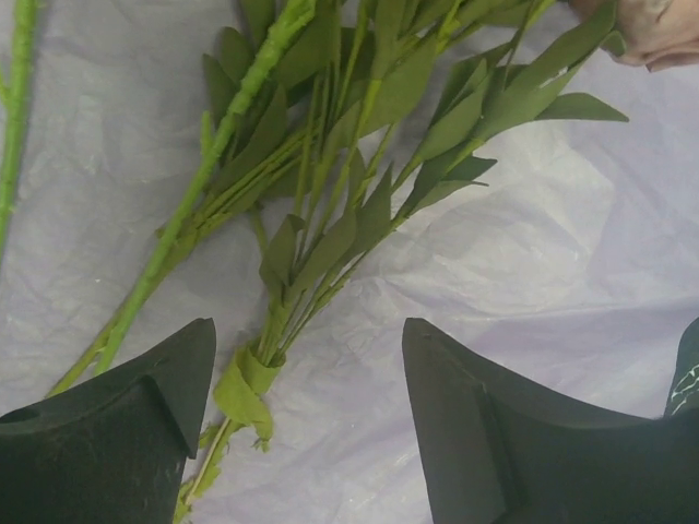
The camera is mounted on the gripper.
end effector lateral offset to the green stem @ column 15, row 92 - Left 9 cm
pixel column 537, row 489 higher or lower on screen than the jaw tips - Lower
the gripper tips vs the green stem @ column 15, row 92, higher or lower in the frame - Lower
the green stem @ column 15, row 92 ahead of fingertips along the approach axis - 6 cm
